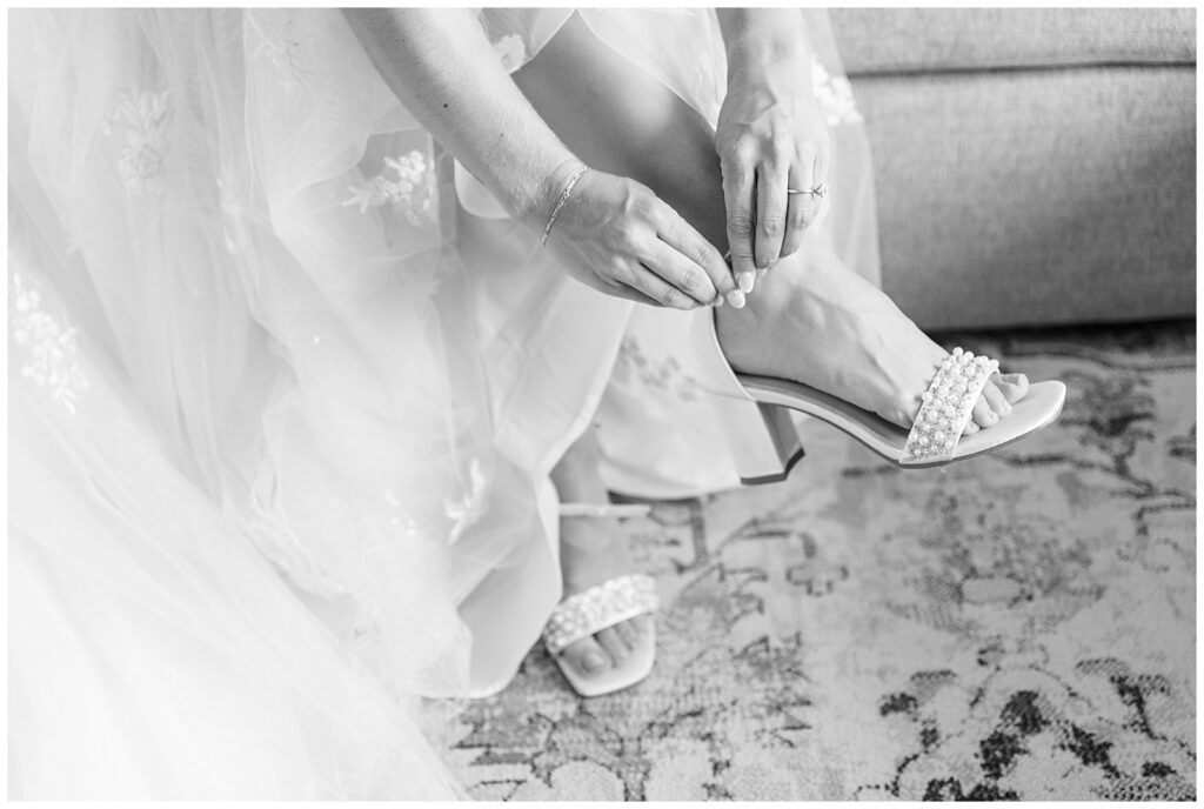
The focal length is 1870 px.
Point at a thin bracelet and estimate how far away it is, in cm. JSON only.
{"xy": [561, 204], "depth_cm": 118.7}
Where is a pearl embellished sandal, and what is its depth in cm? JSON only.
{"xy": [875, 428], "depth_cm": 126.3}
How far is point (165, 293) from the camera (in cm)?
130.6
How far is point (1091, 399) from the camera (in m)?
1.672
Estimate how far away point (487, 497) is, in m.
1.427
